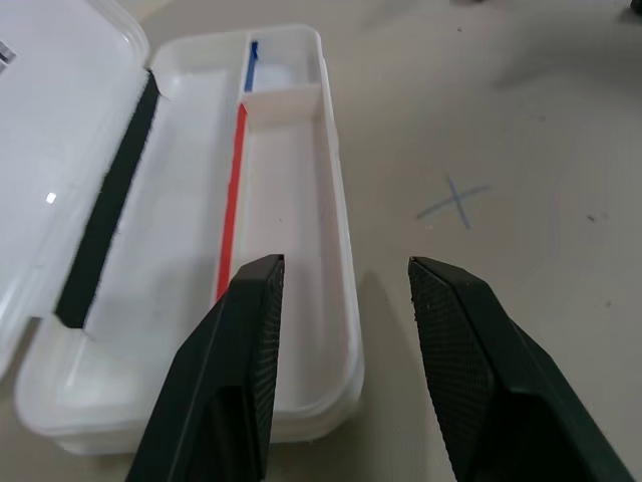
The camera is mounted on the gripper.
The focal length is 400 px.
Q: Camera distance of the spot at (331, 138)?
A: 15.9 cm
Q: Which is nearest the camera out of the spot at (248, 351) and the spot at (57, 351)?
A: The spot at (248, 351)
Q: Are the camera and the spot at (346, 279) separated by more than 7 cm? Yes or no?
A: Yes
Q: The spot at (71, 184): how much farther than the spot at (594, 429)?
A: 7.8 cm
